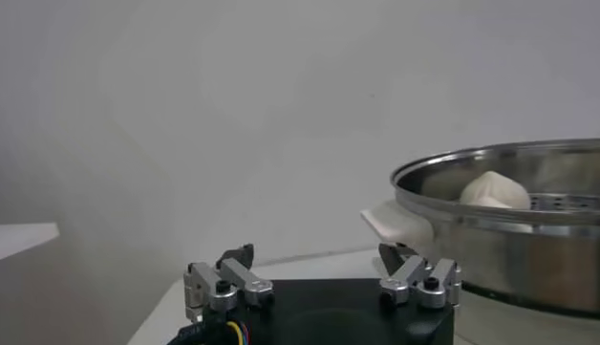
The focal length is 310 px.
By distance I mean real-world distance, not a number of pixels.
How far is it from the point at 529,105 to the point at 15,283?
1195mm

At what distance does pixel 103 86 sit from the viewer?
627 millimetres

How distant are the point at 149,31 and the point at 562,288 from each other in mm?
711

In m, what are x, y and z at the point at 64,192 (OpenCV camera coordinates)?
(-0.507, 0.043, 0.670)

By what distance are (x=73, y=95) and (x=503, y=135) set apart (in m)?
0.890

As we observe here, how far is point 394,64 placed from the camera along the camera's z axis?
2.058ft

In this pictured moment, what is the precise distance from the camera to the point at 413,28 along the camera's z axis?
615 millimetres

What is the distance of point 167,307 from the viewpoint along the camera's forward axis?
22.35 inches

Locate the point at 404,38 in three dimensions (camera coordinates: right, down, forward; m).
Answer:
(0.206, -0.263, 0.618)

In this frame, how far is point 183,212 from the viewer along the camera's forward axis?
0.681m

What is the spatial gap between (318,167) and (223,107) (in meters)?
0.232

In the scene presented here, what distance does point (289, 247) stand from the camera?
70.0cm

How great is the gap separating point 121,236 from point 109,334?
0.258 metres

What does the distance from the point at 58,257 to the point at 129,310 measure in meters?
0.196

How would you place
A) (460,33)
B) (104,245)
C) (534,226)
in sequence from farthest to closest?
(104,245) > (460,33) > (534,226)

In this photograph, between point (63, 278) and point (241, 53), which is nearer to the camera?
point (241, 53)

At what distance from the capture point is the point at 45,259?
70.0cm

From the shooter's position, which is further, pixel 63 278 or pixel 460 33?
pixel 63 278

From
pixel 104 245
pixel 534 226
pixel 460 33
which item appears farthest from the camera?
pixel 104 245

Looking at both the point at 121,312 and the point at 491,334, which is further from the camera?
the point at 121,312

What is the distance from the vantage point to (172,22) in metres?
0.607

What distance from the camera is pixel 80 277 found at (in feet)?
2.329

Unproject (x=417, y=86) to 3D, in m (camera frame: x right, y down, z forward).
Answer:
(0.240, -0.174, 0.636)
